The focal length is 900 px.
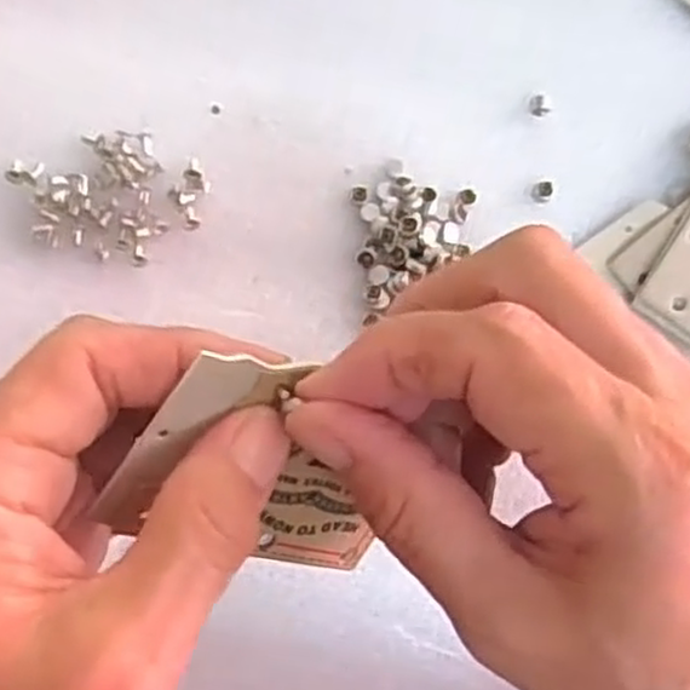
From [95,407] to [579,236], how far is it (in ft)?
0.636

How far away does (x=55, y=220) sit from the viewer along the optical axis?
28.9cm

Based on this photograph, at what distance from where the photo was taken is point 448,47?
331mm

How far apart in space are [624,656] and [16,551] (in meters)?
0.120

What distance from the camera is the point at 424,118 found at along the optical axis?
0.320 m

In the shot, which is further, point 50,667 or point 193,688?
point 193,688

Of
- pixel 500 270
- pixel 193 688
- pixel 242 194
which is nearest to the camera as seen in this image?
pixel 500 270

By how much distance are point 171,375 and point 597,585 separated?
0.314 ft

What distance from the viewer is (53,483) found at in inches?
6.95

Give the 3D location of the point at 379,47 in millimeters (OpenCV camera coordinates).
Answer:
(12, -101, 328)

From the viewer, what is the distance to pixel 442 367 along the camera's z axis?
6.89 inches

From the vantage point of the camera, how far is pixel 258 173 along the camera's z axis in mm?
306

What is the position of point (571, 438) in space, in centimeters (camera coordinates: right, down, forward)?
(4.2, 1.7, 16.5)

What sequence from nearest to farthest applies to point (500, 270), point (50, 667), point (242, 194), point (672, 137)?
point (50, 667), point (500, 270), point (242, 194), point (672, 137)

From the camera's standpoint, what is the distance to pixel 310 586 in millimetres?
274

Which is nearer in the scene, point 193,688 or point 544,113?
point 193,688

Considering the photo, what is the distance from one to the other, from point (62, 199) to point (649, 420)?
0.200 meters

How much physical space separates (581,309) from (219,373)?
0.075 metres

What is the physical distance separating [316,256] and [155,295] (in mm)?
54

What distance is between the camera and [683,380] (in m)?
0.178

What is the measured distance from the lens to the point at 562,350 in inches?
6.75

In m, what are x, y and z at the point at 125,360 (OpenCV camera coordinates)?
(-0.045, 0.003, 0.185)

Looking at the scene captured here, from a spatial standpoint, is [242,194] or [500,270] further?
[242,194]
